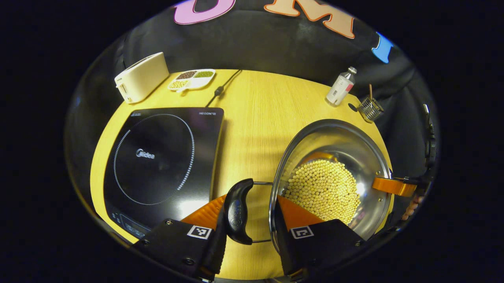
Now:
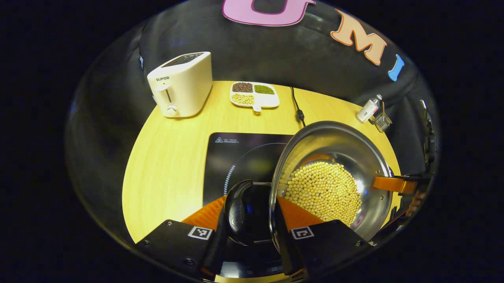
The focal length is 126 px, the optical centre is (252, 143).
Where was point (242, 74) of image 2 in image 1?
[194, 64]
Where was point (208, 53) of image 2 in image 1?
[160, 53]
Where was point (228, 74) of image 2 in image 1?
[183, 66]
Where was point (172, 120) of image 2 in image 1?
[130, 105]
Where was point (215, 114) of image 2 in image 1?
[155, 98]
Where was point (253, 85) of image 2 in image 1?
[198, 71]
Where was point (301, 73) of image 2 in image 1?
[247, 54]
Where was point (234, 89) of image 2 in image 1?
[177, 78]
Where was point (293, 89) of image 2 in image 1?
[241, 71]
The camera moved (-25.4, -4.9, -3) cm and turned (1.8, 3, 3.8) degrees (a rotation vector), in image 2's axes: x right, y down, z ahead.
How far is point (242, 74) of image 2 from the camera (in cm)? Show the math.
Same point in image 1: (194, 64)
Lens distortion: too large to triangulate
Depth ≈ 40.6 cm
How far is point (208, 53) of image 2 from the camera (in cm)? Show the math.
Same point in image 1: (160, 53)
Lens distortion: too large to triangulate
Depth ≈ 26.4 cm
